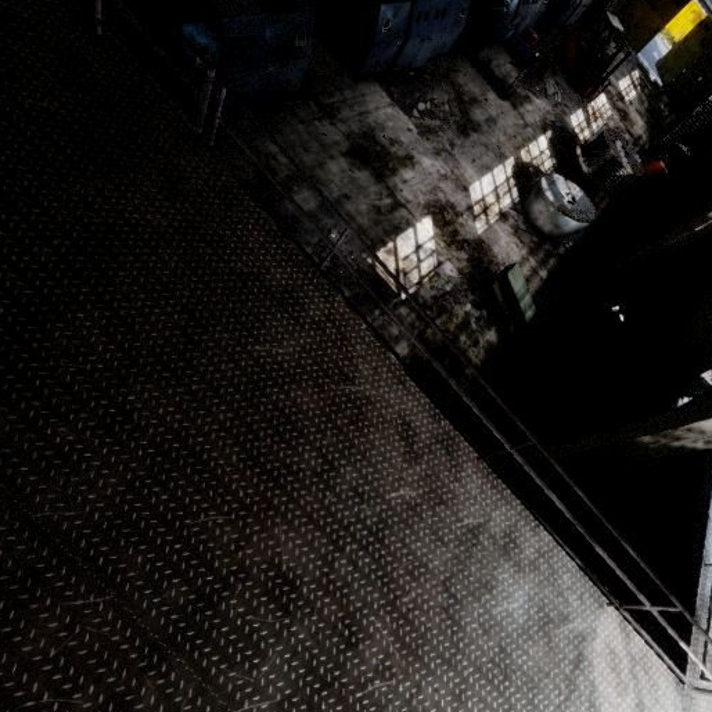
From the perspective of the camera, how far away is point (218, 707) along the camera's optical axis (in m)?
2.33

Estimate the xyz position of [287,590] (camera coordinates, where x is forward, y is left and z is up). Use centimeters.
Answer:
(271, 42, -146)

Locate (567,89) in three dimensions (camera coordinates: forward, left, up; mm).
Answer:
(20107, -9592, 12006)

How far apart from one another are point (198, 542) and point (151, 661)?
1.97 feet

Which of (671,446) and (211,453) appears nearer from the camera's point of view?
(211,453)

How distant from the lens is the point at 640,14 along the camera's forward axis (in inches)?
1089

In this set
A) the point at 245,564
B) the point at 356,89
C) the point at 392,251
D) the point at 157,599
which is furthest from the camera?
the point at 356,89

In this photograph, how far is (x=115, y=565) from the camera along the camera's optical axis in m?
2.40

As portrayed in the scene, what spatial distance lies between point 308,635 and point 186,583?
0.80m

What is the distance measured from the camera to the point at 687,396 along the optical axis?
11.3 meters

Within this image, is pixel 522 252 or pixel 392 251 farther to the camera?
pixel 522 252

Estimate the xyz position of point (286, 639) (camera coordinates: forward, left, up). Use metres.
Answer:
(2.60, 0.41, -1.70)

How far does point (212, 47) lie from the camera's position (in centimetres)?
827

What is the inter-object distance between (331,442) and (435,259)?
864 centimetres

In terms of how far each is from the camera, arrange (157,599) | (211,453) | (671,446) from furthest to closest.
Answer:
(671,446)
(211,453)
(157,599)

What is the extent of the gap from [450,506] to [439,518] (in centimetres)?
16

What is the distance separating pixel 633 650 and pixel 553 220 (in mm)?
12147

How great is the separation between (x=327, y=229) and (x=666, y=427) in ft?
24.0

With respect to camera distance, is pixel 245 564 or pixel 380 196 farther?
pixel 380 196

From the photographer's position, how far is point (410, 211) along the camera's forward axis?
11348mm

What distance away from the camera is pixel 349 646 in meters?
2.73

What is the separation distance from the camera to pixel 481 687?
9.84 feet

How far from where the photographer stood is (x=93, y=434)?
8.56 ft
